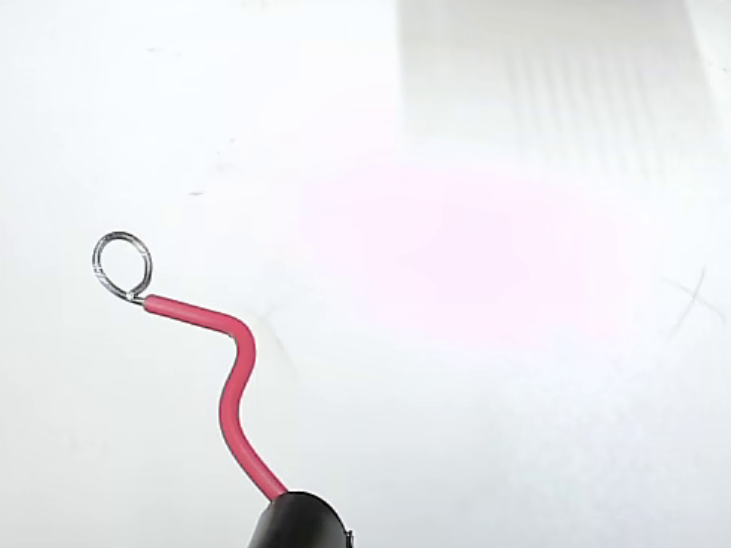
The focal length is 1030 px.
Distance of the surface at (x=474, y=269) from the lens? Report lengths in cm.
26.4 cm
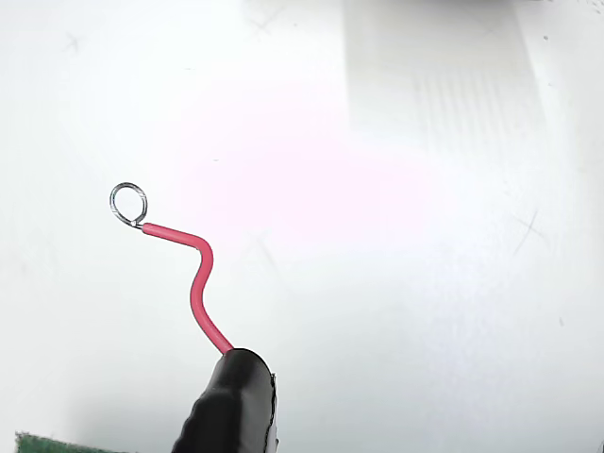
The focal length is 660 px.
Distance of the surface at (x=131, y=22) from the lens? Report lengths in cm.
32.4 cm
